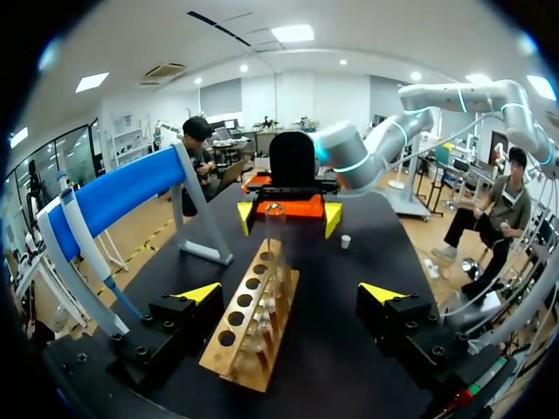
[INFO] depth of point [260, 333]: 0.8 feet
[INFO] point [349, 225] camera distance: 1.7 feet
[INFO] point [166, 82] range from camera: 9.5 feet
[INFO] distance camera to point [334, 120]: 14.7 feet
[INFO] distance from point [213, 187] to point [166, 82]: 13.9 feet
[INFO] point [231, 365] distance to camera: 0.5 feet
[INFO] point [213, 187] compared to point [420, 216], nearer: point [213, 187]
